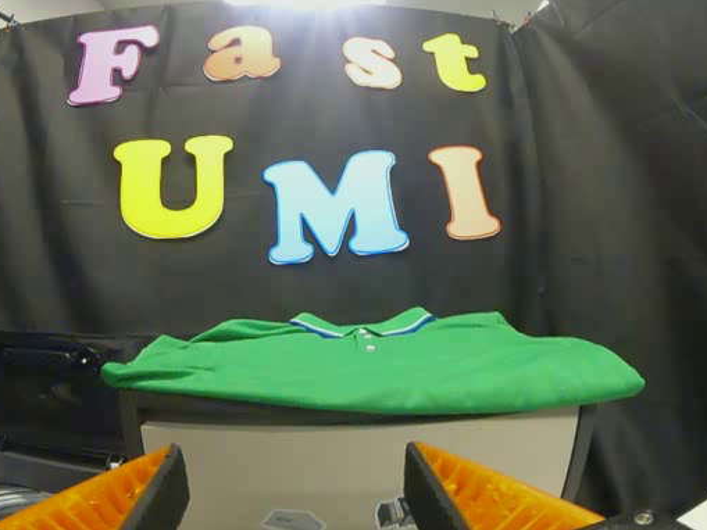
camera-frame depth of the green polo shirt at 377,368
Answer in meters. ~0.354 m.
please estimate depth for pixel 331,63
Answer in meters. ~1.233 m.
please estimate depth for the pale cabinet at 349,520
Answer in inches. ~12.6 in.
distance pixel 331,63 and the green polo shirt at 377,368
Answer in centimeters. ~118.0 cm.
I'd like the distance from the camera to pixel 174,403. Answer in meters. ~0.306 m.
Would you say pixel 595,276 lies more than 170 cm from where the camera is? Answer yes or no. No.
